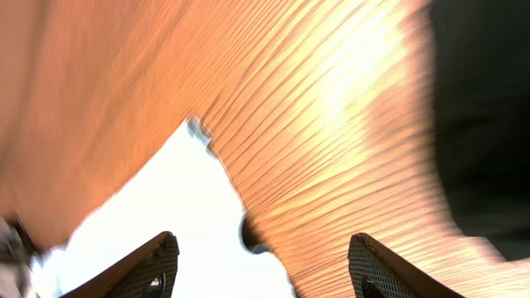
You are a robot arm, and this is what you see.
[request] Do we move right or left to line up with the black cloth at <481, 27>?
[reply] Should be right.
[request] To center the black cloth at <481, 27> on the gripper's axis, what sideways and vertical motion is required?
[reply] Move the gripper 12.8 centimeters right and 7.1 centimeters up.
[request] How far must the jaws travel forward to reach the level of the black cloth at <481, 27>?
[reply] Around 10.1 centimeters forward.
